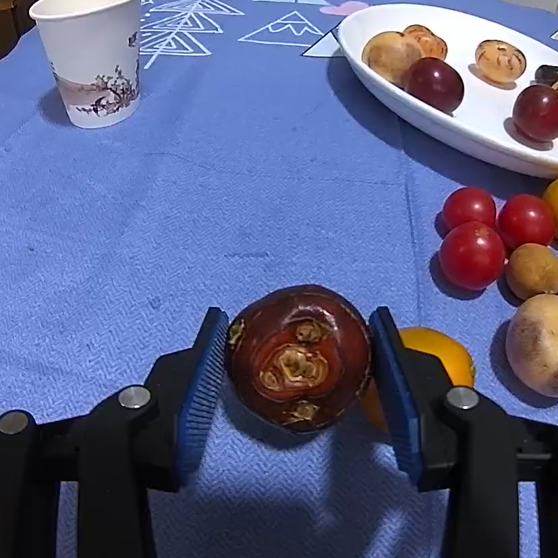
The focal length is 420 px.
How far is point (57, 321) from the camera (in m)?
0.146
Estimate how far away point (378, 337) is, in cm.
10.4
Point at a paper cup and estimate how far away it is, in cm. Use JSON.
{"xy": [87, 23], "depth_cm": 18.7}
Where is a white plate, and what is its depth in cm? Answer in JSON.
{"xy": [488, 121], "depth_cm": 27.0}
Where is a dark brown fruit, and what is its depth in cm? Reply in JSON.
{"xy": [297, 358], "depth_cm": 10.0}
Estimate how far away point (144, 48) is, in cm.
32.8
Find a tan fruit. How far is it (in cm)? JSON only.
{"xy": [556, 349], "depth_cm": 12.8}
